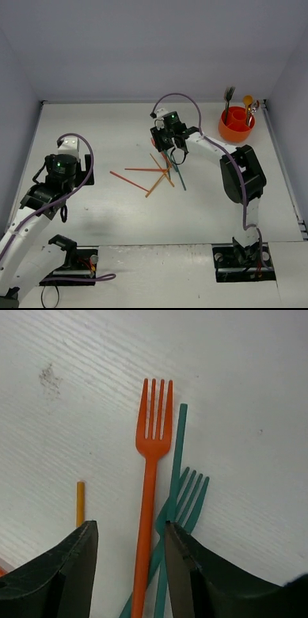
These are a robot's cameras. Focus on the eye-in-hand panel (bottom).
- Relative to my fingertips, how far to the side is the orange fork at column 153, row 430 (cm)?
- 1.5 cm right
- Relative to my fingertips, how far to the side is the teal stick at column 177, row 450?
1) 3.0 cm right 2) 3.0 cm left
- 1)
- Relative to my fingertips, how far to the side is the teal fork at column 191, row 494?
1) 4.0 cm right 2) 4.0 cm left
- 1)
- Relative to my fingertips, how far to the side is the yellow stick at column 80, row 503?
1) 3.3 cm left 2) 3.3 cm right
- 1)
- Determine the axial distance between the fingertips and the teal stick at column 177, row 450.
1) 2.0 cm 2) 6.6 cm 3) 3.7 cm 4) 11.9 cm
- 2)
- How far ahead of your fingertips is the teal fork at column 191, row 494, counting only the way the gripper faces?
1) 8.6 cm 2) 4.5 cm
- 2)
